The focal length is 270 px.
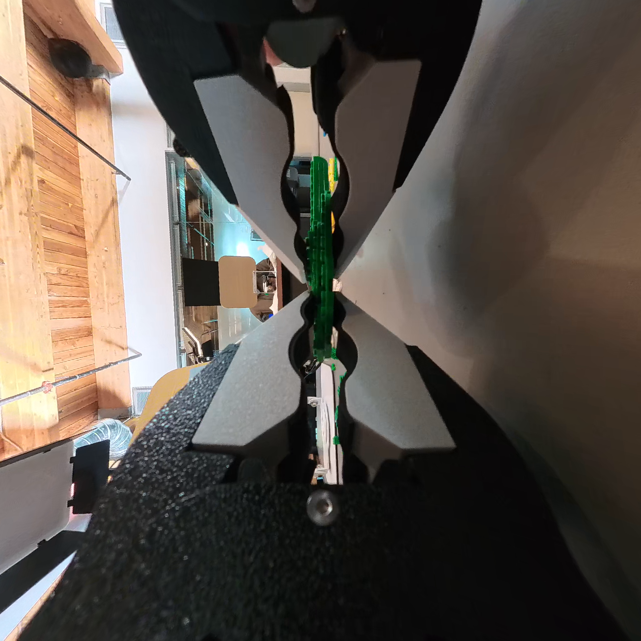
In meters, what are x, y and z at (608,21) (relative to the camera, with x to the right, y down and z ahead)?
(0.060, -0.062, 0.056)

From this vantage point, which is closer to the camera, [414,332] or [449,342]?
[449,342]

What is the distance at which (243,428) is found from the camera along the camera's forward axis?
0.07 meters

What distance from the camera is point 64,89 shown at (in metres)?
3.31

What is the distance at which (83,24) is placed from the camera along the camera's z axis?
2967 millimetres

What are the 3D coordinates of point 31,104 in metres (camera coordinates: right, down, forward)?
(-2.434, -1.821, 2.266)

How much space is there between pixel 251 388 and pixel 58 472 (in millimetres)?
889

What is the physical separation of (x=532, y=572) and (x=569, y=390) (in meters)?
0.04

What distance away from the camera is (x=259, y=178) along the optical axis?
0.10m

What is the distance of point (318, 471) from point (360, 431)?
0.46m

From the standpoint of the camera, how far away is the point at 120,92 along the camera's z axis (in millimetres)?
3591

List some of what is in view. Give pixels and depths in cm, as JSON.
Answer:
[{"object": "white desk", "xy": [485, 242], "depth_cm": 9.2}, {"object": "green brick plate", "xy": [320, 264], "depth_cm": 12.9}]

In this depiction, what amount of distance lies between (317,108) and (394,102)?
2.8cm

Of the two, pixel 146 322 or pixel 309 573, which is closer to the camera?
pixel 309 573

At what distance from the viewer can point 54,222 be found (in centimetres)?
309.4

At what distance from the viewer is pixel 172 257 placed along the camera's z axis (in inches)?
148.76

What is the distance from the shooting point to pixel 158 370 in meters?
3.84
